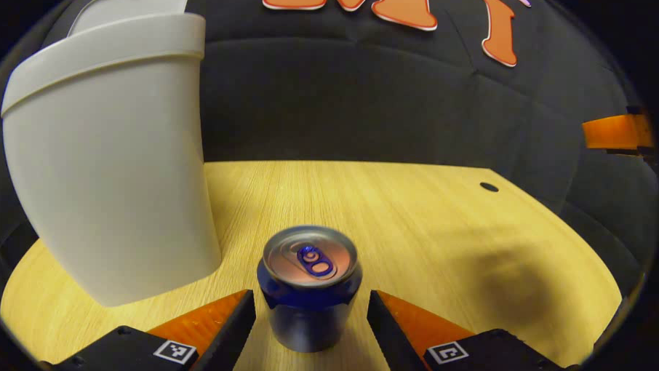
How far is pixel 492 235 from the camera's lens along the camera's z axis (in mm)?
352

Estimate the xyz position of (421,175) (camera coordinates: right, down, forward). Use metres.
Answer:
(0.243, -0.032, 0.579)

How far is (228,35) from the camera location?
0.379 m

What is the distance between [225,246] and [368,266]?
20.5cm

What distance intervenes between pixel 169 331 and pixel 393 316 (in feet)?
0.377

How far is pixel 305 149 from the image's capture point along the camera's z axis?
591 mm

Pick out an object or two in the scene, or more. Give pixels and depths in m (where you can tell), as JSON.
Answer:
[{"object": "wooden desktop", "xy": [426, 224], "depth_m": 0.384}, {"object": "blue pop can", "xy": [311, 286], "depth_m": 0.109}, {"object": "white garbage bin", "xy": [108, 165]}]

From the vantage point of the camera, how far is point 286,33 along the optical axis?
400 millimetres

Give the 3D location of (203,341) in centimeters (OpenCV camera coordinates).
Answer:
(-5.4, 7.7, 6.8)

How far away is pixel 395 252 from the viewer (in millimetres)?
314

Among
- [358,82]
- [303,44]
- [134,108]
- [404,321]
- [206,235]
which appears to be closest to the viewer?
[404,321]

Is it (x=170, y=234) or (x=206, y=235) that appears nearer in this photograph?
(x=170, y=234)

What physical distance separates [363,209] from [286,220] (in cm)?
14.1

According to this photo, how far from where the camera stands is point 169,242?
0.642ft

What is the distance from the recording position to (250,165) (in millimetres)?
575

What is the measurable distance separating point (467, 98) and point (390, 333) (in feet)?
2.149

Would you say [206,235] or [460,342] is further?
[206,235]

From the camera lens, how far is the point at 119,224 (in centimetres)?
15.1
